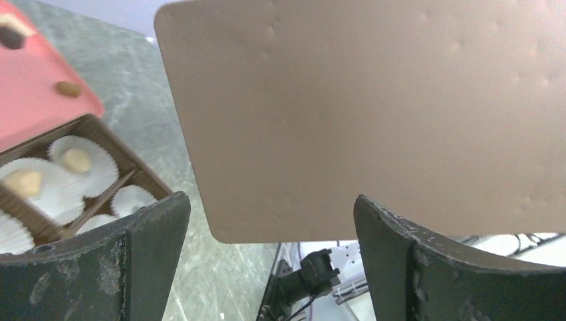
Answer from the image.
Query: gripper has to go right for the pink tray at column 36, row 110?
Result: No.
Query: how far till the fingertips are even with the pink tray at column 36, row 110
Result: 8.5 in.
